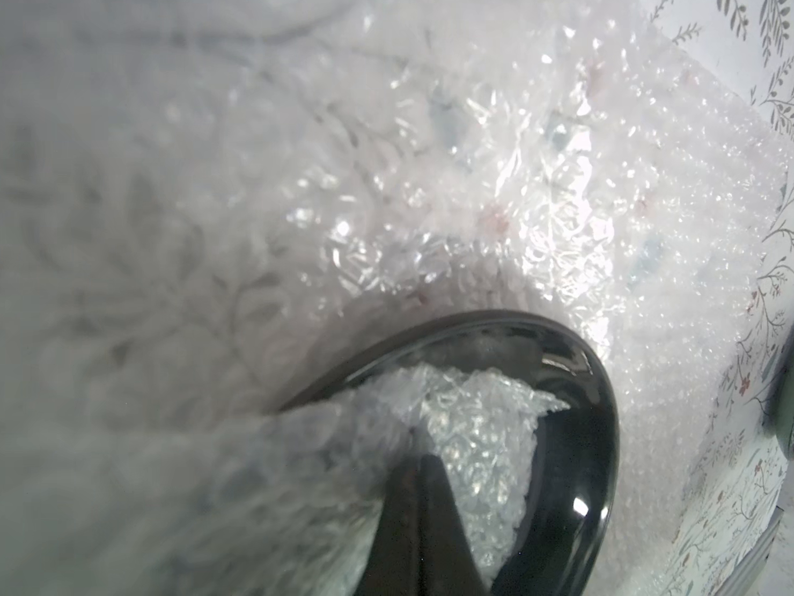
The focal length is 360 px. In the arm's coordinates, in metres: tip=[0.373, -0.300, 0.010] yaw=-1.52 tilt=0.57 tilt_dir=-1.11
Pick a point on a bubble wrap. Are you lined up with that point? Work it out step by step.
Bubble wrap: pixel (267, 158)
Where the gripper would land: (430, 467)
Gap right in the image ~ -0.032 m
Gap up in the image ~ 0.075 m
Image right, in the arm's axes = (cos(yaw), sin(yaw)) = (cos(-1.52), sin(-1.52)) = (0.051, -0.999)
Image up, in the arm's axes = (-sin(yaw), cos(yaw)) = (0.999, 0.051)
Move = gap right * image right + gap up * image up = -0.032 * (0.051, -0.999) + 0.075 * (0.999, 0.051) = (0.073, 0.036) m
Goal = tip + move = (0.373, -0.300) + (0.073, 0.036) = (0.446, -0.264) m
Length of the move = sqrt(0.073**2 + 0.036**2) = 0.081 m
Lined up (within 0.02 m)? 0.081 >= 0.02, so no
